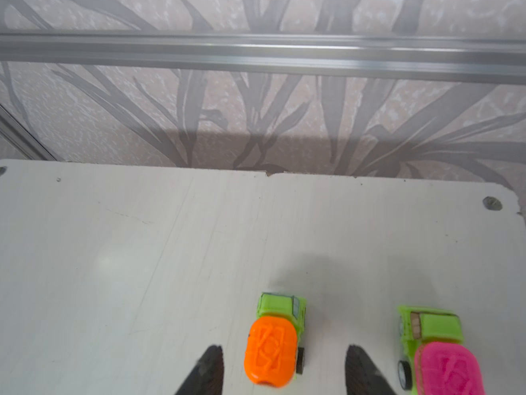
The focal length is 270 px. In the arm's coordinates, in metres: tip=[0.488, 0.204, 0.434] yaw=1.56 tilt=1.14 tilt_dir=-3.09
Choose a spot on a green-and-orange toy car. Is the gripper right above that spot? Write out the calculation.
Green-and-orange toy car: at (273, 362)
Where the gripper would land: (288, 377)
Offset right in the image ≈ -0.007 m
Offset up in the image ≈ 0.006 m
Image right, in the arm's axes = (cos(yaw), sin(yaw)) = (cos(1.56), sin(1.56)) = (0.011, 1.000)
Image up, in the arm's axes = (-sin(yaw), cos(yaw)) = (-1.000, 0.011)
Move = offset right × image right + offset up × image up = -0.007 × (0.011, 1.000) + 0.006 × (-1.000, 0.011) = (-0.006, -0.007) m
Target = tip + move = (0.488, 0.204) + (-0.006, -0.007) = (0.482, 0.197) m
Length of the move = √((-0.006)² + (-0.007)²) = 0.009 m
Lined up (within 0.02 m)? 0.009 < 0.02, so yes
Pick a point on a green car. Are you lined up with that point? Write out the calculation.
Green car: at (427, 324)
Where the gripper would land: (288, 377)
Offset right in the image ≈ 0.071 m
Offset up in the image ≈ 0.021 m
Image right, in the arm's axes = (cos(yaw), sin(yaw)) = (cos(1.56), sin(1.56)) = (0.011, 1.000)
Image up, in the arm's axes = (-sin(yaw), cos(yaw)) = (-1.000, 0.011)
Move = offset right × image right + offset up × image up = 0.071 × (0.011, 1.000) + 0.021 × (-1.000, 0.011) = (-0.020, 0.071) m
Target = tip + move = (0.488, 0.204) + (-0.020, 0.071) = (0.468, 0.275) m
Length of the move = √((-0.020)² + 0.071²) = 0.074 m
Lined up (within 0.02 m)? 0.074 ≥ 0.02, so no
